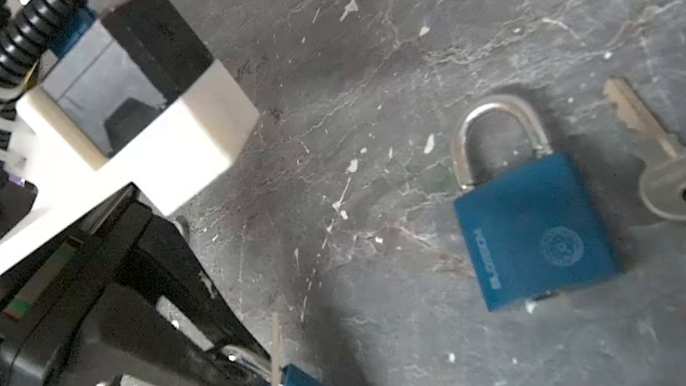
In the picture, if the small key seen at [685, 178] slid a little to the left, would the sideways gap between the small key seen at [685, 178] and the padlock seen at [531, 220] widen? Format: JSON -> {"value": "no"}
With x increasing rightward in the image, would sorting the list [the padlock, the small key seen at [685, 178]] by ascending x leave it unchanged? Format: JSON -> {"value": "yes"}
